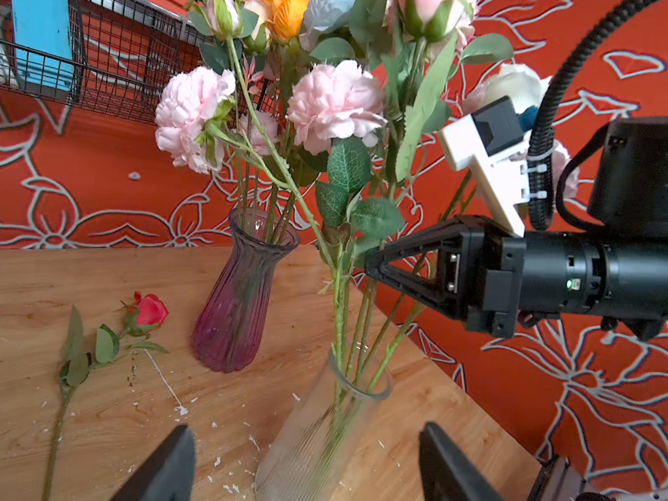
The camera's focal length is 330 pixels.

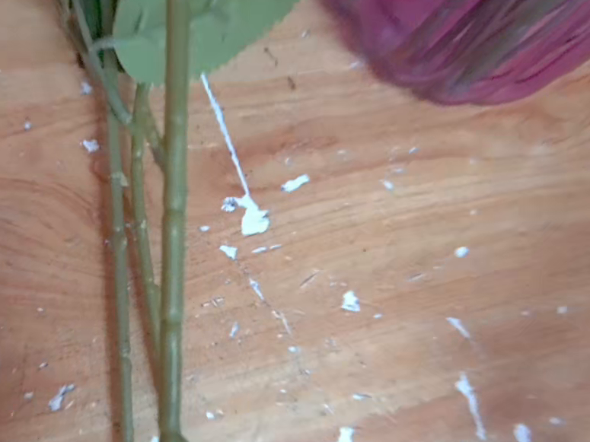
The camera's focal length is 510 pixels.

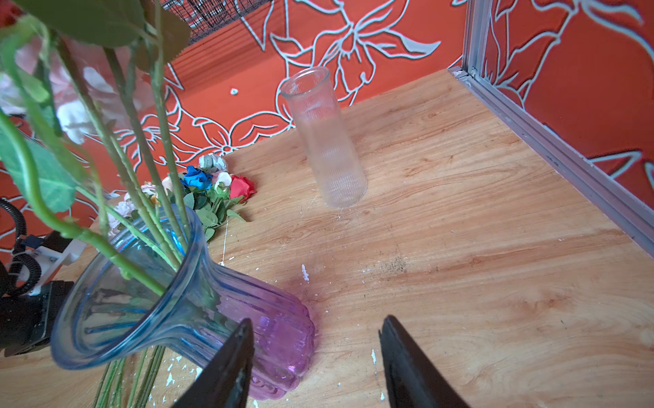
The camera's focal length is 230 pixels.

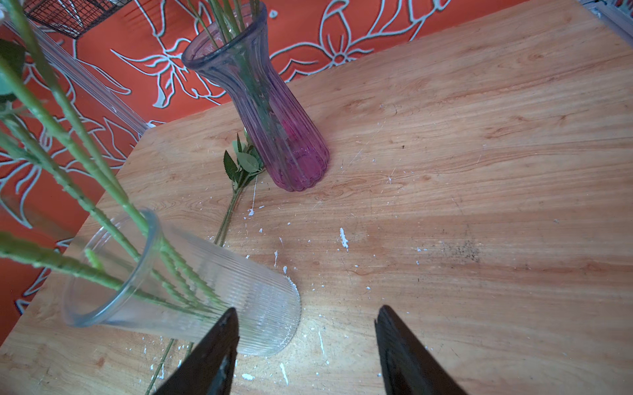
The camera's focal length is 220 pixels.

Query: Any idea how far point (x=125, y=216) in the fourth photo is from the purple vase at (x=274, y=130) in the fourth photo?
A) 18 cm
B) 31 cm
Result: A
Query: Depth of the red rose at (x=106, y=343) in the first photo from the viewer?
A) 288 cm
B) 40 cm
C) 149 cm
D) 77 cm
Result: B
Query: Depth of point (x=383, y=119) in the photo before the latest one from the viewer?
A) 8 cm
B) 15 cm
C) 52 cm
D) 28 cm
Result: C
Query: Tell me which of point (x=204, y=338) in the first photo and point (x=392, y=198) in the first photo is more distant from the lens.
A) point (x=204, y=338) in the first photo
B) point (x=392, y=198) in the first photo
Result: A
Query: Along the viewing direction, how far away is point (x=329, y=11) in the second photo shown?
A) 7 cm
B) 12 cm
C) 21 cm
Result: C
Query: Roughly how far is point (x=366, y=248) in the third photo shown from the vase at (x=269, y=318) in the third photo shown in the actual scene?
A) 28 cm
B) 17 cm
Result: B
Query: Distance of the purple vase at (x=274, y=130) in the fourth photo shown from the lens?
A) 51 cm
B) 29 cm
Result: B
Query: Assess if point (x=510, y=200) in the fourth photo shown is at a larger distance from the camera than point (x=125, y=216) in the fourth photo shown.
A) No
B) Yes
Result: B
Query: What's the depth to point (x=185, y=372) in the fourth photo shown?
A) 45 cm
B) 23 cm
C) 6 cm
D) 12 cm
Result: C
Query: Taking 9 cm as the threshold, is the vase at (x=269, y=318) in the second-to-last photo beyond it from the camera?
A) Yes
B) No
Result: A
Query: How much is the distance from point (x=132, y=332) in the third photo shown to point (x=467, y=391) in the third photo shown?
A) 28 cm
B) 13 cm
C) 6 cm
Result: A
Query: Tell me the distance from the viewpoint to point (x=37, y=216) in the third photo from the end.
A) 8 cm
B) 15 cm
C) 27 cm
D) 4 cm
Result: B
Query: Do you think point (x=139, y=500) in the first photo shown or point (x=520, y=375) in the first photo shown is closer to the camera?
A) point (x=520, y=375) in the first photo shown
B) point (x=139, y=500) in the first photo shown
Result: B
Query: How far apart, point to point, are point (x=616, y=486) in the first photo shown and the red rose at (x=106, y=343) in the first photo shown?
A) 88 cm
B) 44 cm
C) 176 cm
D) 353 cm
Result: A
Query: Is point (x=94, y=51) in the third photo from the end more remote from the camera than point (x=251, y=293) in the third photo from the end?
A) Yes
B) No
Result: B
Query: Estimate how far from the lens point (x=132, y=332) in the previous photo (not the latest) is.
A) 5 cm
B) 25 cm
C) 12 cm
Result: C
